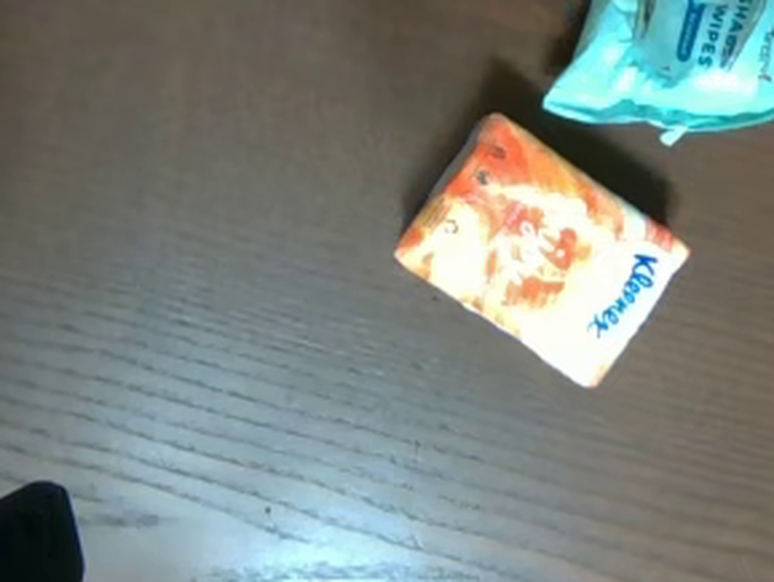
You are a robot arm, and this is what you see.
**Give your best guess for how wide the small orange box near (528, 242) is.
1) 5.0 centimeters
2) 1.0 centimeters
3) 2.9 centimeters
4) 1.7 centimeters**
1

